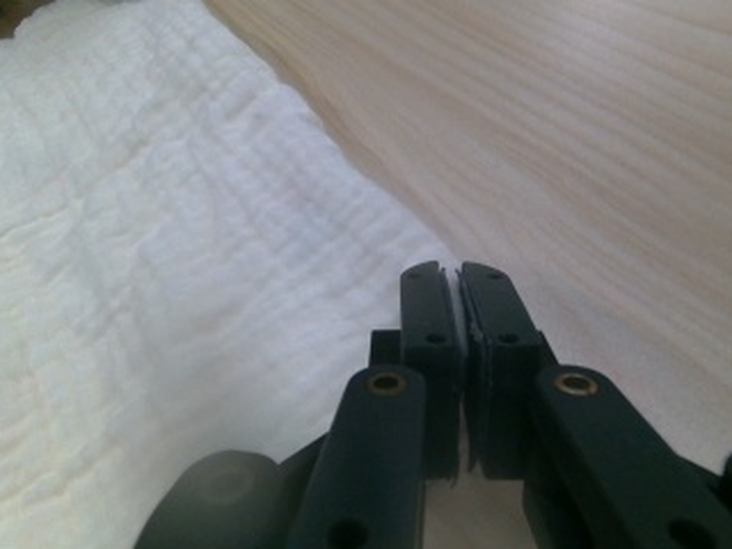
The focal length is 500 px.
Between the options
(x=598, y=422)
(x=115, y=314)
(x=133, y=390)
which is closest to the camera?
(x=598, y=422)

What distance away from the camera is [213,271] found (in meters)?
0.126

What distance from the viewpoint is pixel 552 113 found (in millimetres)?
136

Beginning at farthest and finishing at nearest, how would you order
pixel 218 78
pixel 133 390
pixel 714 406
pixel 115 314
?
pixel 218 78
pixel 115 314
pixel 133 390
pixel 714 406

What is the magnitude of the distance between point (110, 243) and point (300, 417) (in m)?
0.092

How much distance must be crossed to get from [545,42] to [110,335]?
14.9 centimetres

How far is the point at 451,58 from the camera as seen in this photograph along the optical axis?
160 millimetres

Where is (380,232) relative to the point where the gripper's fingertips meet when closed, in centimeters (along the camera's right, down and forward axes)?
(-1.4, -1.6, 0.4)

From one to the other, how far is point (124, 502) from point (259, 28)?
0.176 metres

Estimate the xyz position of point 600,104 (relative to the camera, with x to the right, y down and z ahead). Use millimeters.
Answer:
(65, -47, 133)

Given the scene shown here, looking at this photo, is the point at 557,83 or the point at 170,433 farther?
the point at 557,83

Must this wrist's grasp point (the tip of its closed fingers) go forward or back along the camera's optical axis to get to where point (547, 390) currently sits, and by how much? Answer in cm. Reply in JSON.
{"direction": "back", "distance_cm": 4.6}

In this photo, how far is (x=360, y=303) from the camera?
0.338ft

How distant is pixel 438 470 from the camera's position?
3.00 inches

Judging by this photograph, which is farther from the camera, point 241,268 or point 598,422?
point 241,268

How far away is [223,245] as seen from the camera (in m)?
0.132

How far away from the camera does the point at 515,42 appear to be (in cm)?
15.4

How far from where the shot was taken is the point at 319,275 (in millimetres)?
113

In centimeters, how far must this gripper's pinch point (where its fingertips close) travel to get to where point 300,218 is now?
4.3

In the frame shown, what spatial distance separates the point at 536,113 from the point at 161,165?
0.120m

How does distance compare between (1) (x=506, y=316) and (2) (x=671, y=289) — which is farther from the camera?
(2) (x=671, y=289)

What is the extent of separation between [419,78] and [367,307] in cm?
9.3

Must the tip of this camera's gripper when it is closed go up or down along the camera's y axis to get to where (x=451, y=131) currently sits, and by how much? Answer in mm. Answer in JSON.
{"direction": "up", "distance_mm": 48}

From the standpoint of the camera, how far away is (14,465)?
10.9 centimetres

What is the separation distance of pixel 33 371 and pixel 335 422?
10.4 centimetres

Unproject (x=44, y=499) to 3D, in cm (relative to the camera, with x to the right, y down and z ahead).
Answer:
(-6.3, 4.4, 10.2)

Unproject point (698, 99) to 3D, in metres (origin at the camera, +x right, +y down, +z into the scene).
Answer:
(0.088, -0.046, 0.123)
